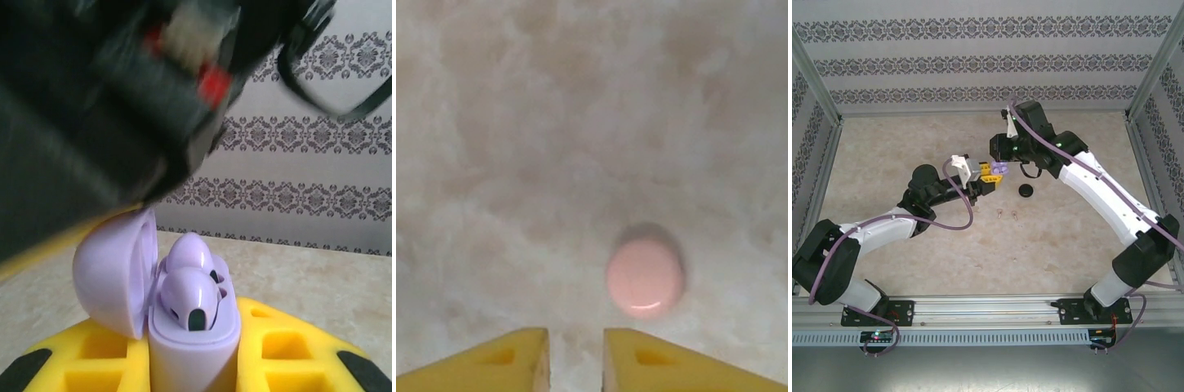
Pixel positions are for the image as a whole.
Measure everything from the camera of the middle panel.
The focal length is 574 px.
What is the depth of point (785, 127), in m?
0.364
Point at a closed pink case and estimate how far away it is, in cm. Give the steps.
Position in the image: (645, 275)
Endpoints: (645, 238), (645, 317)
Apparent size = 317 - 238 = 79 px
Real size: about 4.8 cm
Distance = focal length * real size / apparent size = 574 * 4.8 / 79 = 34.9 cm
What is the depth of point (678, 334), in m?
0.353
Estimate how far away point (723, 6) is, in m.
0.406
